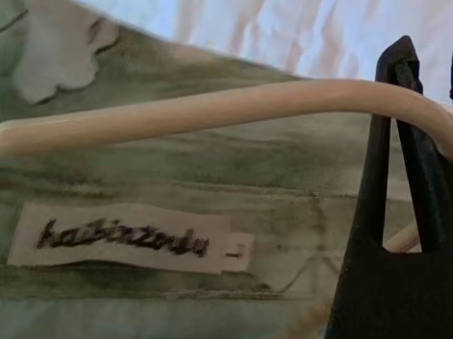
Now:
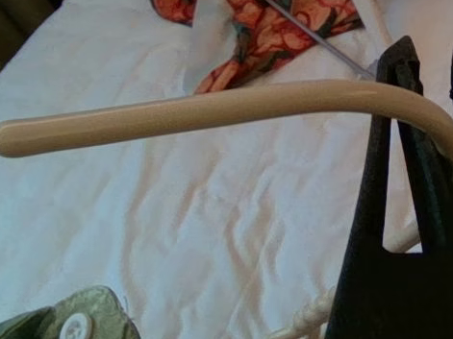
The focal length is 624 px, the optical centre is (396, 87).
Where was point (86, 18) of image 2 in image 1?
out of view
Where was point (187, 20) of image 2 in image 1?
out of view
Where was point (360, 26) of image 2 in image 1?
out of view
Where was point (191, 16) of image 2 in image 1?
out of view
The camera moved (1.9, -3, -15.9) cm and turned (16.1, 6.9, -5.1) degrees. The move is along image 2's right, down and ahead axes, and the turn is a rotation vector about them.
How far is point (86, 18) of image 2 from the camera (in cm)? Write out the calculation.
Same point in image 1: out of view, so can't triangulate
Estimated depth ~ 99.8 cm
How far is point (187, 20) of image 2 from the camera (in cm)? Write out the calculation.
Same point in image 1: out of view, so can't triangulate
Estimated depth ~ 93.7 cm
